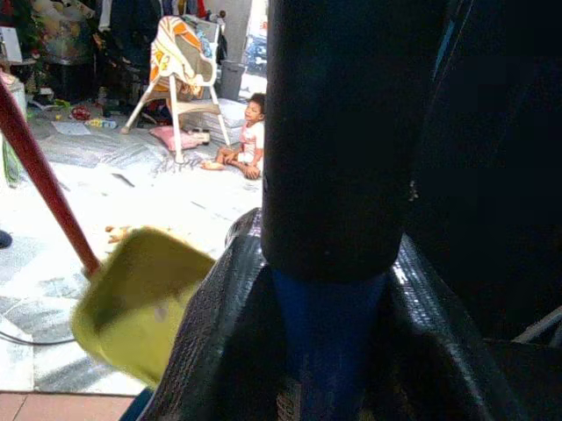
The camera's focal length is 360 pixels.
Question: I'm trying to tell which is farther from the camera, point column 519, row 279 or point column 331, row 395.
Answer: point column 519, row 279

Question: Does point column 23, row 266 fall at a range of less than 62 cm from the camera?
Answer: nope

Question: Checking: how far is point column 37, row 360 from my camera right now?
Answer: 88.9 cm

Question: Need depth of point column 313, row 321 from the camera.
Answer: 6.2 cm

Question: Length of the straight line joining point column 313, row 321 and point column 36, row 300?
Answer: 121.7 cm

